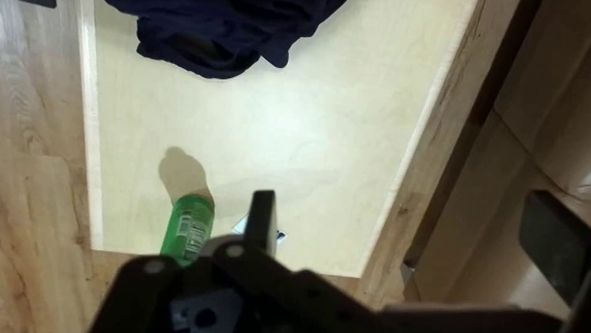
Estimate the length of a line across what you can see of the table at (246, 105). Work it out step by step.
Actual span ~ 48.4 cm
Opposite edges: (96, 104), (430, 108)
Apparent span = sqrt((430 - 96)**2 + (108 - 104)**2) = 334 px
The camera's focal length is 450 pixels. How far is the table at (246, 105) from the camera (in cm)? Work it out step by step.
Distance from the camera = focal length * actual span / apparent span = 450 * 48.4 / 334 = 65.2 cm
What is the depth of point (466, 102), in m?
1.218
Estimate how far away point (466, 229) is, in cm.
115.6
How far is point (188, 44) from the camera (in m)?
0.588
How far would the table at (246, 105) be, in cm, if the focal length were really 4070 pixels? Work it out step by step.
Distance from the camera = focal length * actual span / apparent span = 4070 * 48.4 / 334 = 589.8 cm
